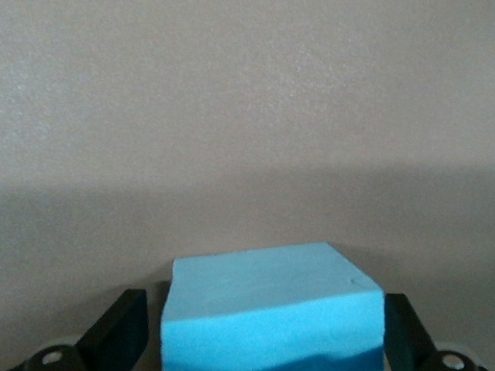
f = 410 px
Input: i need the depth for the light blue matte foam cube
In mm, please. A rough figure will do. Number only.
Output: 112
